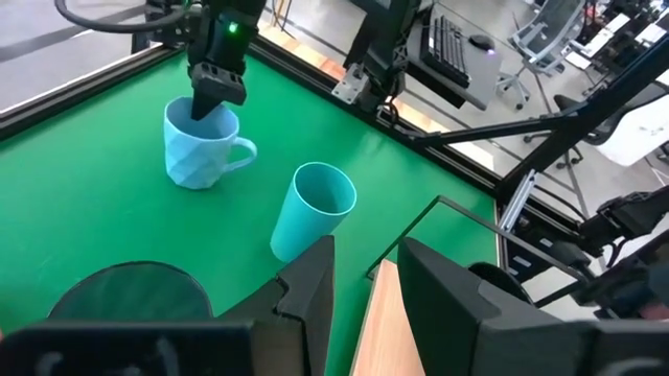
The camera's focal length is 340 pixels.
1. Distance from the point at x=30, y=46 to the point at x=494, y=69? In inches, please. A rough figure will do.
88 in
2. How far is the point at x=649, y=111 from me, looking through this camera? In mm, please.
2925 mm
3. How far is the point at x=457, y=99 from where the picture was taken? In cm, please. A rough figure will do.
94 cm
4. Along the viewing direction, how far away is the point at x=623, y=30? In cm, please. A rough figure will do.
328 cm
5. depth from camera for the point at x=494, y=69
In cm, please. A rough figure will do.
112 cm
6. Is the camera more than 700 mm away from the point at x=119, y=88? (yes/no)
no
